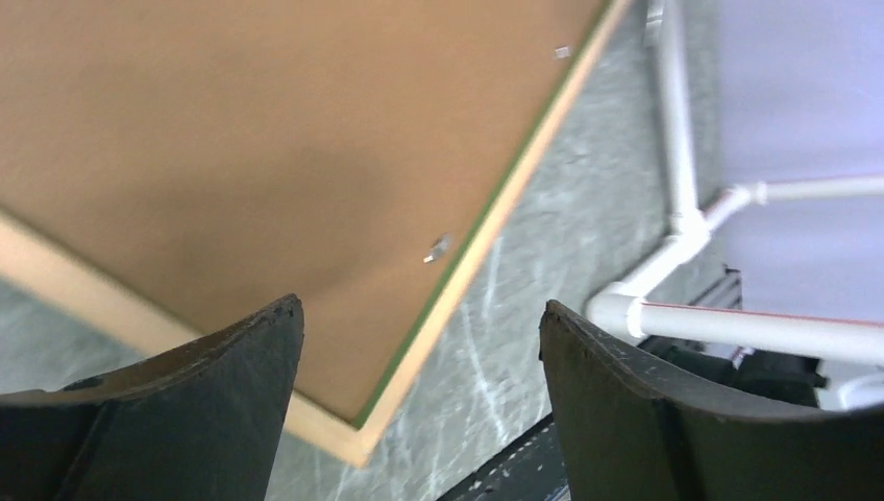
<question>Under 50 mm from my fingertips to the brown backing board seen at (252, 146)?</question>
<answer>no</answer>
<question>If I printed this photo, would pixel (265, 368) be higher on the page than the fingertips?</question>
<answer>no</answer>
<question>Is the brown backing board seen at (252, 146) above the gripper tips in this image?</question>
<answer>yes</answer>
